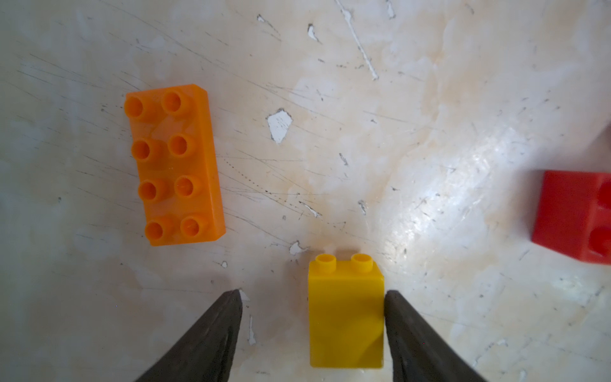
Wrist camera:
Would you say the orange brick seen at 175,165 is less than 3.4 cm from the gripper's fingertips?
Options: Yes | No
No
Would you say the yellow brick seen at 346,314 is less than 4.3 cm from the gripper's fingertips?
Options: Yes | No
Yes
